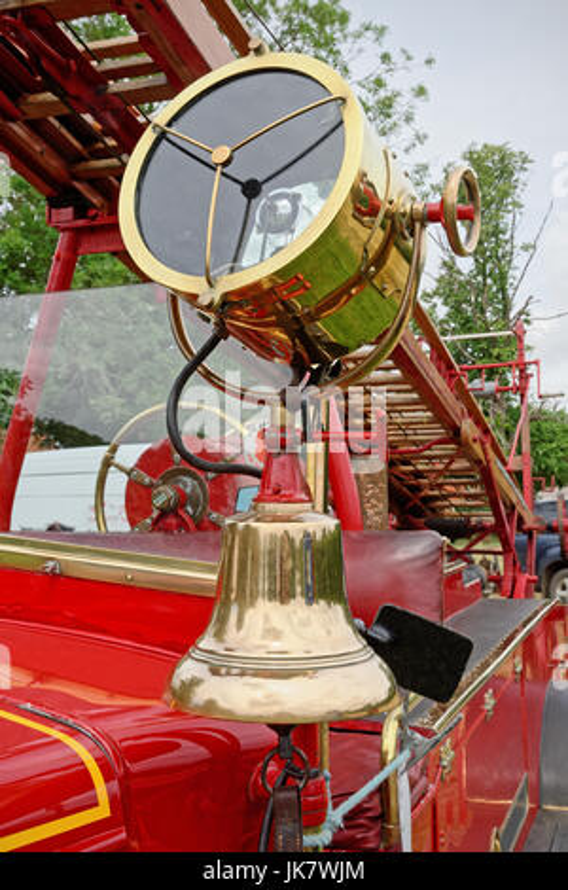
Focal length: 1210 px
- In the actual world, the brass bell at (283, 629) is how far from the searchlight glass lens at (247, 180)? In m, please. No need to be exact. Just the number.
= 0.5
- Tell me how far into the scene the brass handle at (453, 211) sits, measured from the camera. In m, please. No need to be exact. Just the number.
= 1.4
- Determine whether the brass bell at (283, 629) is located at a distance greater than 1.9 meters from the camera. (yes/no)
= no
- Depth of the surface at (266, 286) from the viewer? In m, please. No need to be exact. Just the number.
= 1.3
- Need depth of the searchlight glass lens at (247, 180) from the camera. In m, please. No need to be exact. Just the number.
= 1.4
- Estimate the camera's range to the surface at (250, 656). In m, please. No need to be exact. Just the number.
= 1.3
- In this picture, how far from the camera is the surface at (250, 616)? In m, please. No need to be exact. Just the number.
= 1.3
